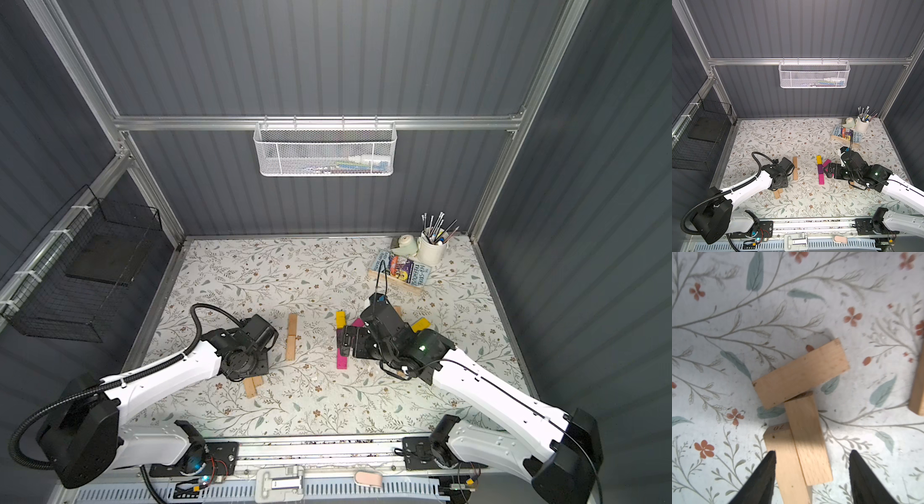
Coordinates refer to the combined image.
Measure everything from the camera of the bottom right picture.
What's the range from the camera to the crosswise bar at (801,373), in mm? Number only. 109
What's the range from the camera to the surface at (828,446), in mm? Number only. 130
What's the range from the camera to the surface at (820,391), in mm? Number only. 123
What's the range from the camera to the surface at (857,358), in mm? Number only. 115
